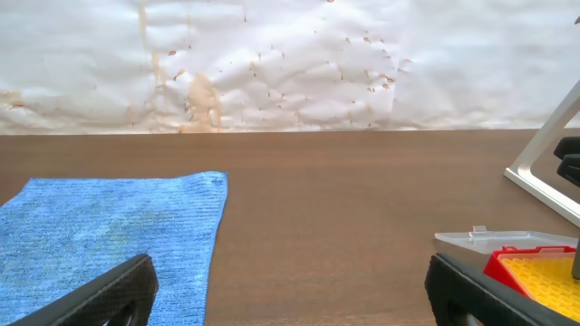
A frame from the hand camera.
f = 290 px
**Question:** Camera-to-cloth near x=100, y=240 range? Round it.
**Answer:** about 13 inches

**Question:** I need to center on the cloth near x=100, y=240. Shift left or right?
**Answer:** left

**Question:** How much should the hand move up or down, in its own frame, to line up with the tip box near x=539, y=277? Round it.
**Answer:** down by 4 inches

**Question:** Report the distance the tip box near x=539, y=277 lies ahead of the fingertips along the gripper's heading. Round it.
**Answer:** about 4 inches

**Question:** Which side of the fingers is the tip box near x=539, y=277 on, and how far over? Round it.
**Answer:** right by 8 inches

